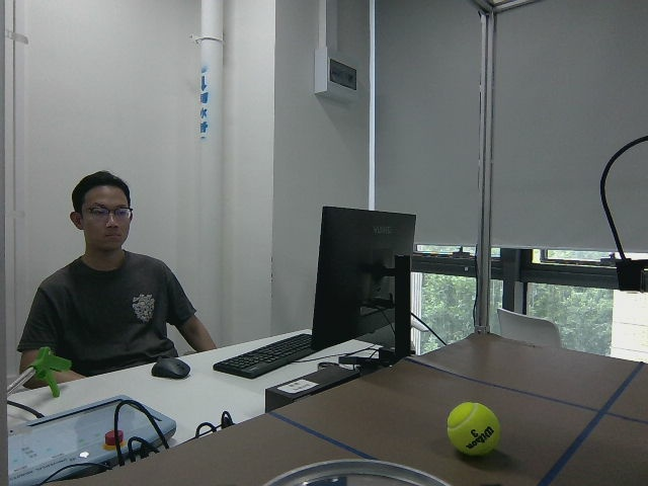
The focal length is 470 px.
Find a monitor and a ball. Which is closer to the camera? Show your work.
Monitor: pixel (362, 242), depth ≈ 113.9 cm
Ball: pixel (473, 424), depth ≈ 61.6 cm
Compare the depths: 61.6 < 113.9
Answer: ball
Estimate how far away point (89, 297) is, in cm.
154.8
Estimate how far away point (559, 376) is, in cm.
97.0
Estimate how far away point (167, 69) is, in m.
2.490
